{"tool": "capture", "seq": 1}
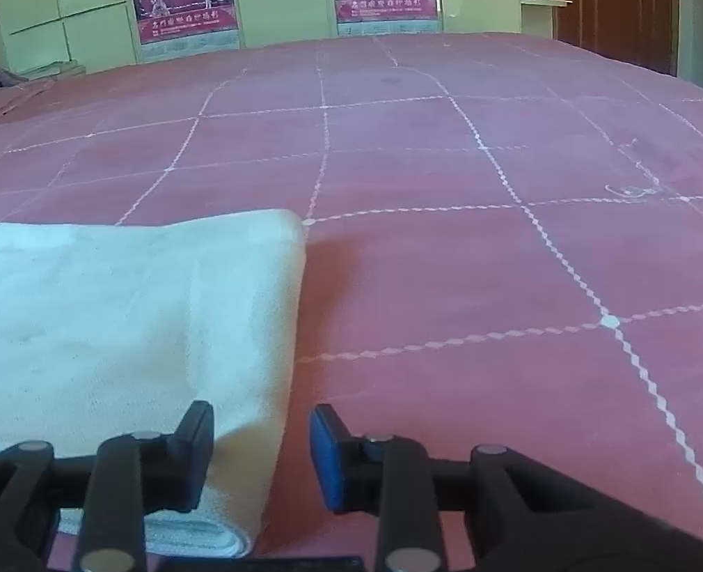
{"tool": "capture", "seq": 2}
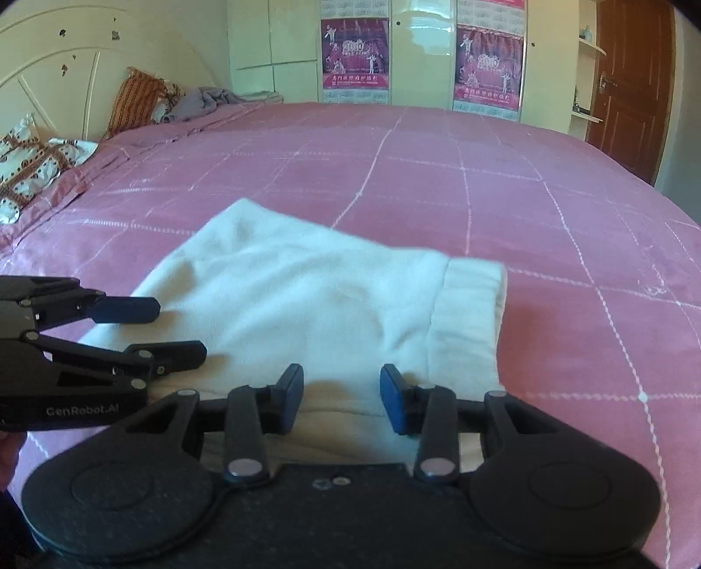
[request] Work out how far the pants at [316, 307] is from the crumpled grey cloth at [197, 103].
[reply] 135.6 cm
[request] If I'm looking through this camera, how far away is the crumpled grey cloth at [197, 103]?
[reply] 109.0 cm
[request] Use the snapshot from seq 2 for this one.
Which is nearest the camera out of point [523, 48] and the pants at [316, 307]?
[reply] the pants at [316, 307]
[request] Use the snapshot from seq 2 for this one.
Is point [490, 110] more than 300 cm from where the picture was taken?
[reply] no
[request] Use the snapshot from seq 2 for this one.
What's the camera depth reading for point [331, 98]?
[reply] 170.4 cm
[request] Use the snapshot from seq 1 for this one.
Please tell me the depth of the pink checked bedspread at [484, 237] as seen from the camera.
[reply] 31.1 cm
